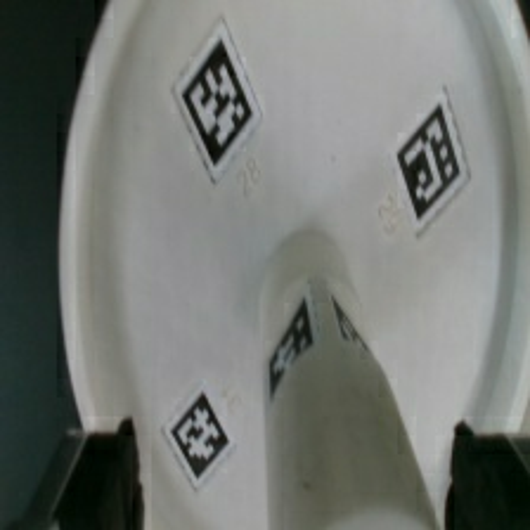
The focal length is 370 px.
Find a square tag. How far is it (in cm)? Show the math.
Pixel: (216, 98)
Edges: (186, 115), (249, 89)
Size in the image = √((249 − 186)² + (115 − 89)²) = 68 px
Actual size ≈ 2.6 cm
Distance from the camera = focal length × actual size / size in the image = 370 × 2.6 / 68 = 14.1 cm
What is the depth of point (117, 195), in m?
0.155
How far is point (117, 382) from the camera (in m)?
0.172
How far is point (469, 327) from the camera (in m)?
0.177
